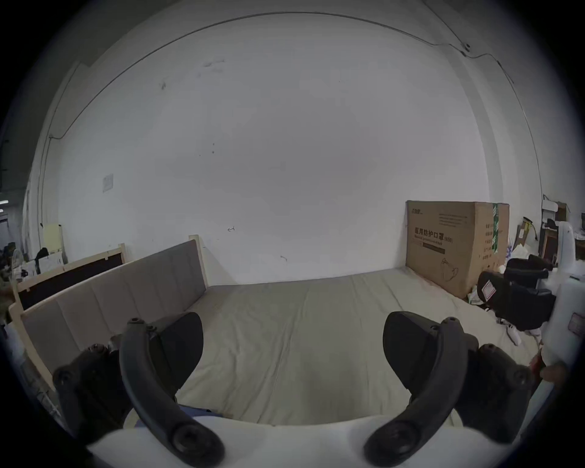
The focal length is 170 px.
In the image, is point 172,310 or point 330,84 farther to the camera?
point 330,84

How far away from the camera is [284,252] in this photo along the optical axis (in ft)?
3.676

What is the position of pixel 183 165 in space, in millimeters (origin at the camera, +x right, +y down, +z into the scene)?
(-784, -499, 1017)

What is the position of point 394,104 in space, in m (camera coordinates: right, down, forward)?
(0.777, -1.004, 0.930)

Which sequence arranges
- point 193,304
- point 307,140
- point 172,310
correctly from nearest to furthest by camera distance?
1. point 172,310
2. point 193,304
3. point 307,140

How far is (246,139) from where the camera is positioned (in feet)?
3.282

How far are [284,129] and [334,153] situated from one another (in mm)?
359

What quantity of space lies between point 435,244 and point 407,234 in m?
0.306

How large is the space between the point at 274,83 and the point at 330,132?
0.559 m

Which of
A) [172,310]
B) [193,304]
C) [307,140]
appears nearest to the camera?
[172,310]

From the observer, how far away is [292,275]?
1.144 metres

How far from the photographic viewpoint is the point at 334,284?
1.029 metres

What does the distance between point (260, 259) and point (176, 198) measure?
0.758 meters

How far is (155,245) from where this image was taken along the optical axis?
3.620 ft

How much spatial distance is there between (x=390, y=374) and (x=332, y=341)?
246mm

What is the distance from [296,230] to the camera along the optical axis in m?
1.099

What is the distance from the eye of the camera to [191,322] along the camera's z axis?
0.077m

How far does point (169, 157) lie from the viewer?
100.3cm

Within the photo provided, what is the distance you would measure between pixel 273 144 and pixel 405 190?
0.974 metres

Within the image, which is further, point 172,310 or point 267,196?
point 267,196

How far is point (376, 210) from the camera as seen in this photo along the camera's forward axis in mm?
1082

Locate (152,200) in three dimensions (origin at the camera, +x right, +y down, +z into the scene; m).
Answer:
(-1.101, -0.269, 1.049)

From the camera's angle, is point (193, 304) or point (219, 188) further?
point (219, 188)
